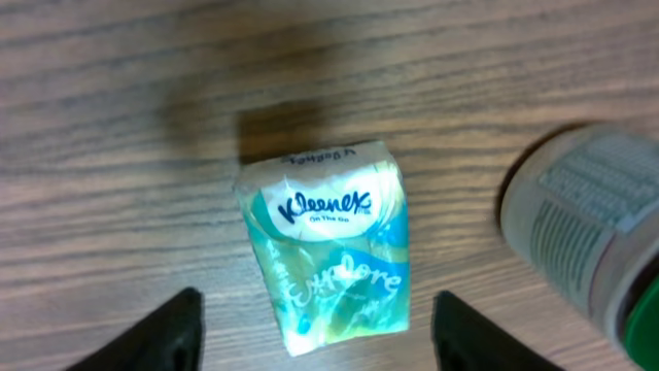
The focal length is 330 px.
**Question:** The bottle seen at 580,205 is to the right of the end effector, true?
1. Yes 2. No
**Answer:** 1. Yes

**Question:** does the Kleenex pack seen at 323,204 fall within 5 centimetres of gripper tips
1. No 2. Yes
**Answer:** 2. Yes

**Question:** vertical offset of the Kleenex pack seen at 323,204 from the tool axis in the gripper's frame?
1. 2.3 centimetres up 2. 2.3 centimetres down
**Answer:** 1. 2.3 centimetres up

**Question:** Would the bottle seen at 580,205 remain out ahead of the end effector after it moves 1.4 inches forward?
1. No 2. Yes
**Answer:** 1. No

